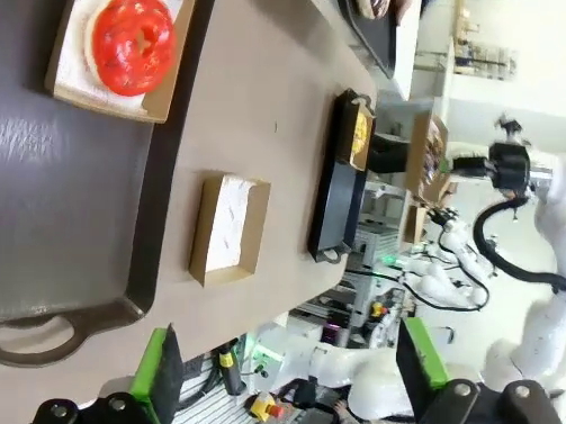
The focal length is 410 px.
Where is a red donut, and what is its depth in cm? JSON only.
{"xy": [132, 39], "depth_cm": 29.7}
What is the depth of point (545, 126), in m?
3.876
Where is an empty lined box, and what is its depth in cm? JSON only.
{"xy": [230, 228], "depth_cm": 57.2}
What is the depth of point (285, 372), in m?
1.022
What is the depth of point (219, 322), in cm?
59.5
